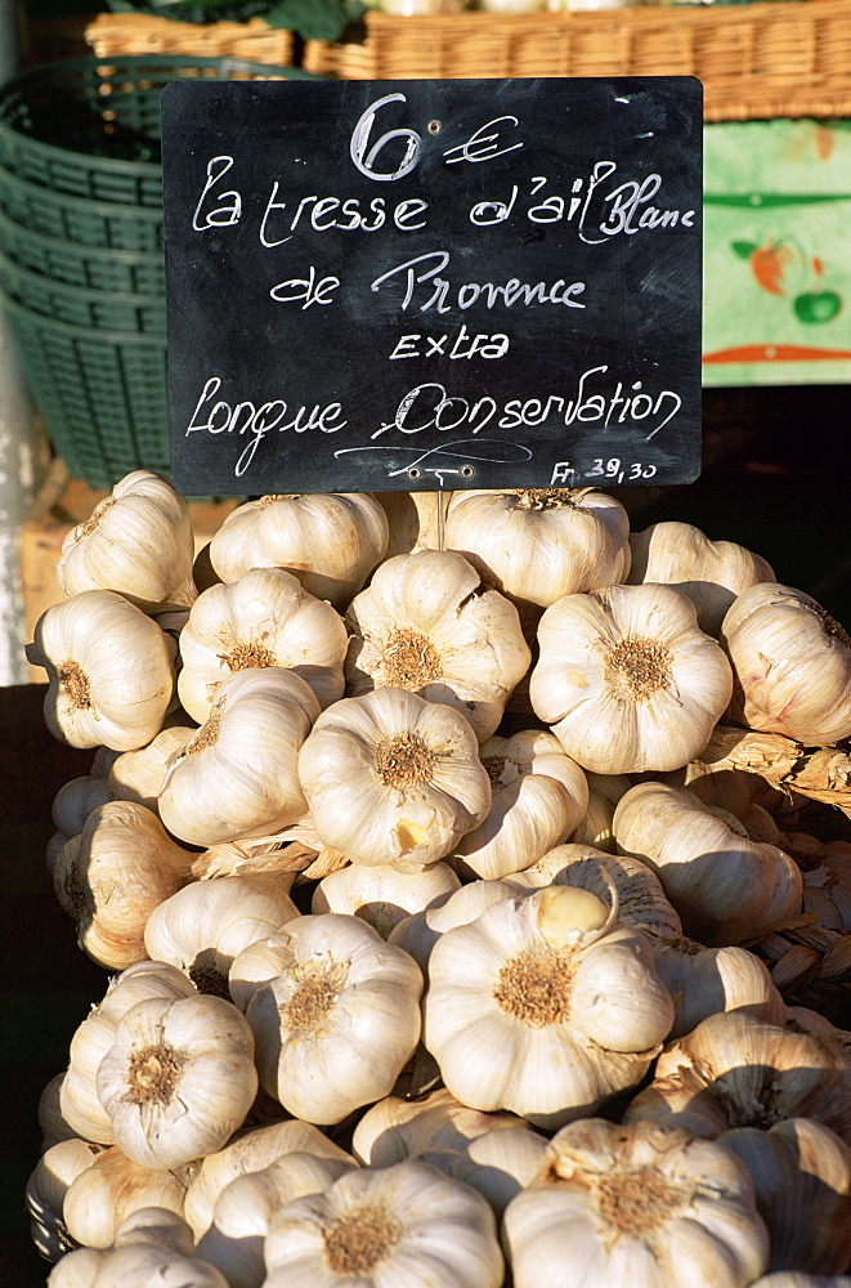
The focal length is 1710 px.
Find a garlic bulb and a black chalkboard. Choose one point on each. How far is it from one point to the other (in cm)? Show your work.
Garlic bulb: at (545, 1007), depth ≈ 44.4 cm
Black chalkboard: at (433, 285), depth ≈ 54.8 cm
Offset in the image plane ≈ 21.1 cm
Depth offset = 54.8 - 44.4 = 10.4 cm
Total distance = √(offset in the image plane² + depth offset²) = √(21.1² + 10.4²) = 23.5 cm
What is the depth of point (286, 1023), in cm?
45.7
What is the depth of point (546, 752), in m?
0.523
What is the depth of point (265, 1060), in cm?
45.9
